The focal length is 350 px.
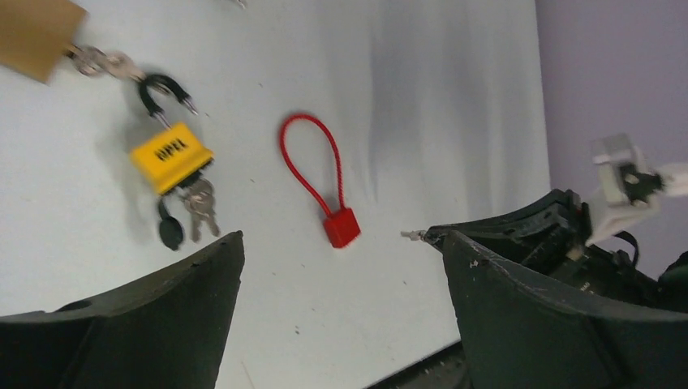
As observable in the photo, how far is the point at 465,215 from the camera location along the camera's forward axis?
0.525 meters

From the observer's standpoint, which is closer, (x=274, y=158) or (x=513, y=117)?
(x=274, y=158)

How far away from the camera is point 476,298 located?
0.110 metres

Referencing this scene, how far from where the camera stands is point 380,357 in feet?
1.304

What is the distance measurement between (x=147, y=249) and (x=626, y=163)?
1.109ft

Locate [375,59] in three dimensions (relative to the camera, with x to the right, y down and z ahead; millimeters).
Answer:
(34, -163, 420)

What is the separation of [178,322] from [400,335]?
0.373m

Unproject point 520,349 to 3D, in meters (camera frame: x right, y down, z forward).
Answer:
(0.042, 0.037, 0.083)

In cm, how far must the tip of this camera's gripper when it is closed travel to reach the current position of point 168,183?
15.5

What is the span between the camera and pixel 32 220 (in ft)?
0.706

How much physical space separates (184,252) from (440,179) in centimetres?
34.5

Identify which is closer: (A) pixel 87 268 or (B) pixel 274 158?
(A) pixel 87 268

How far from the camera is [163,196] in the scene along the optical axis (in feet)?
0.826

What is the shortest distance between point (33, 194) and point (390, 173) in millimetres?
327

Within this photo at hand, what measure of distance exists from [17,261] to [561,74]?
0.916m

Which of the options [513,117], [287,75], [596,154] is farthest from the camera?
[513,117]

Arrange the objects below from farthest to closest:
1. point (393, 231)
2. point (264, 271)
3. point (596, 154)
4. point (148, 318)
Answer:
1. point (393, 231)
2. point (264, 271)
3. point (596, 154)
4. point (148, 318)

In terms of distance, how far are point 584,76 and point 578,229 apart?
633mm

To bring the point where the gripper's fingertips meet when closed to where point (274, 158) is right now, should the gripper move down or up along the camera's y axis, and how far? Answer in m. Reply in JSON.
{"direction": "up", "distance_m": 0.053}

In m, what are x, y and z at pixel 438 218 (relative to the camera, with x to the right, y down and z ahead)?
(0.126, 0.033, 0.481)

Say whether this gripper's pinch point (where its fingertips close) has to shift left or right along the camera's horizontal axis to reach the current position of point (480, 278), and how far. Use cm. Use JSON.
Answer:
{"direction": "right", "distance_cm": 4.3}

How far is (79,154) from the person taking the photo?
0.232m

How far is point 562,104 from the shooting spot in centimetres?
75.6

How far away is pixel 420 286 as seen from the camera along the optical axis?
1.474 feet

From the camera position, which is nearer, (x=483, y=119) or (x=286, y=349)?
(x=286, y=349)

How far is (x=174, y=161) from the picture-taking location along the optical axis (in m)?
0.244

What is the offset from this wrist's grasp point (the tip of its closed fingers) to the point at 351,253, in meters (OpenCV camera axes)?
(0.007, 0.044, 0.229)
